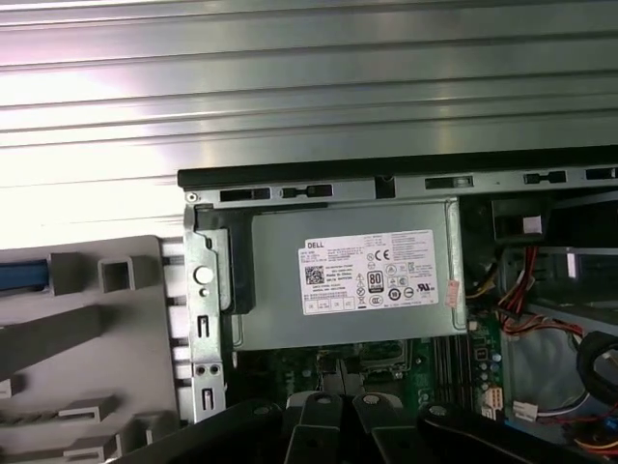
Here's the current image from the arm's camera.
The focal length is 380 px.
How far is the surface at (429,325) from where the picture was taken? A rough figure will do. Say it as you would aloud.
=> twenty-two centimetres
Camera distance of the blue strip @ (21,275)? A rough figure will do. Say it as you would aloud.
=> twenty-nine centimetres
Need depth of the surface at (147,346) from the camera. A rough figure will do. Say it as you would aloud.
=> thirty-six centimetres
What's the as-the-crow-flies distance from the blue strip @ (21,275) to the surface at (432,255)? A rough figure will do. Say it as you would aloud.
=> thirty centimetres
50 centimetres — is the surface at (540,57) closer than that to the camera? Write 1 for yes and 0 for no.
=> 1
